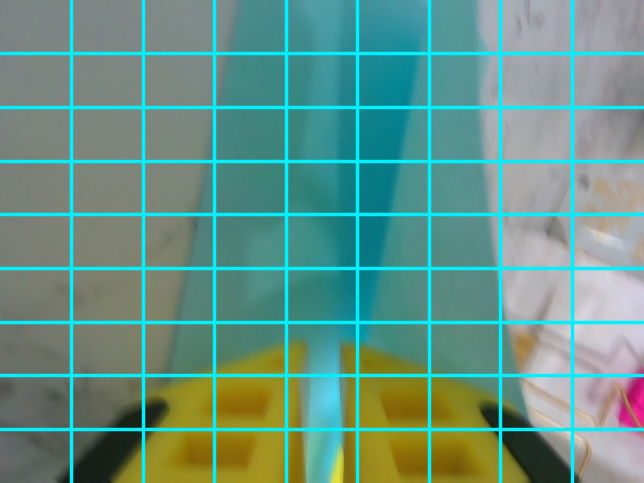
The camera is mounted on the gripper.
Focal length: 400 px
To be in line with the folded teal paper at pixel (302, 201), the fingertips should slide 6 mm left.
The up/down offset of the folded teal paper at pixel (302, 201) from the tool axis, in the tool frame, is 35 mm up.
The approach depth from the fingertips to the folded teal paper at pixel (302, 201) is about 16 mm.
